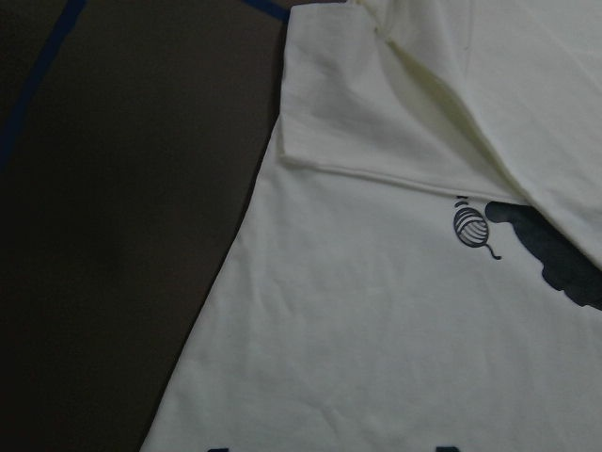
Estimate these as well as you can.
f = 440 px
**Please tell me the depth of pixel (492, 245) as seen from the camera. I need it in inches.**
About 12.9 in.

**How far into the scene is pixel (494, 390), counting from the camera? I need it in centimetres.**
About 31.6 cm.

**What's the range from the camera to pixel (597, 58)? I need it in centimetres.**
About 37.4 cm.

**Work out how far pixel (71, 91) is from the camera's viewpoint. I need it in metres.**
About 0.263 m.

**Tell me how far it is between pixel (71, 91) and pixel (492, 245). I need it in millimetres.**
About 304 mm.

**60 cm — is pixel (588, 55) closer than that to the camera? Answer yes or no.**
Yes.

